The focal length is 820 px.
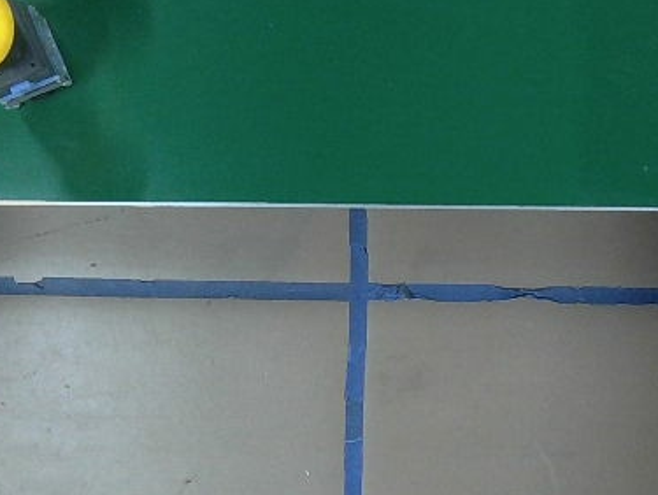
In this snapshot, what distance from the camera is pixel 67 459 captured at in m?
0.461

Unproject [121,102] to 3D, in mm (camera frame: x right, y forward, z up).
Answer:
(-95, 380, 66)

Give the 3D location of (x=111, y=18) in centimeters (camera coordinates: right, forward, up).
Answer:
(-10.0, 37.9, 10.5)

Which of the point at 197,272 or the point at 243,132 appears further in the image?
the point at 197,272

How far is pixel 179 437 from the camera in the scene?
0.460 meters

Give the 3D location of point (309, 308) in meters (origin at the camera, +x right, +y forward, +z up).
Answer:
(-0.011, 0.454, -0.034)

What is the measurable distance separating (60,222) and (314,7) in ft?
0.609

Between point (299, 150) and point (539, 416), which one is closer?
point (299, 150)

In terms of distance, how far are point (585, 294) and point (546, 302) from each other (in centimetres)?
2.2

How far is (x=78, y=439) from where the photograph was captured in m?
0.460

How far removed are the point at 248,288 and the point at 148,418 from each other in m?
0.093

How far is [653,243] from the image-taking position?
0.449 m

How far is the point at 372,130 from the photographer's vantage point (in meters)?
0.378

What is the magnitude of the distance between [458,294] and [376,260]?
0.163ft

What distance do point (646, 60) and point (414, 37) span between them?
0.107m

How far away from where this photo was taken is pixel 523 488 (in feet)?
1.508

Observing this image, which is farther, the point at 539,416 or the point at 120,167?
the point at 539,416

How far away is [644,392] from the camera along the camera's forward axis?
1.493 feet

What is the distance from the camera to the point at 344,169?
37.8cm

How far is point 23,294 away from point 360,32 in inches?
9.24

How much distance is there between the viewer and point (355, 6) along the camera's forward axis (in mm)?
377
